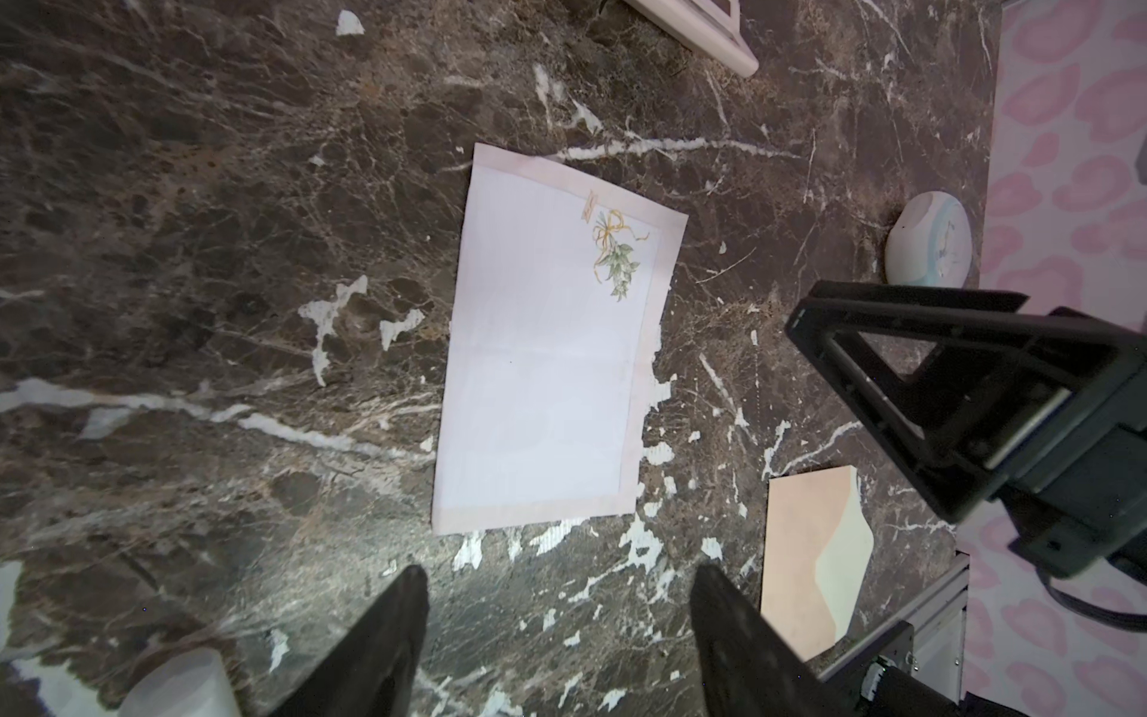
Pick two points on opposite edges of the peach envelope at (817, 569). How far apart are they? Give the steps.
Real size ≈ 16.1 cm
Edges: (811, 658), (824, 469)
Size in pixels = sqrt((824 - 811)^2 + (658 - 469)^2) = 189 px
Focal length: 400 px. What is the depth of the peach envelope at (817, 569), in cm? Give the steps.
Distance = focal length * real size / size in pixels = 400 * 16.1 / 189 = 34.1 cm
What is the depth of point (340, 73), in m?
0.155
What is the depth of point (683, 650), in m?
0.278
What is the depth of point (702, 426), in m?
0.272
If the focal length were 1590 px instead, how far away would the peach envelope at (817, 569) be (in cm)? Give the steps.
Distance = focal length * real size / size in pixels = 1590 * 16.1 / 189 = 135.4 cm
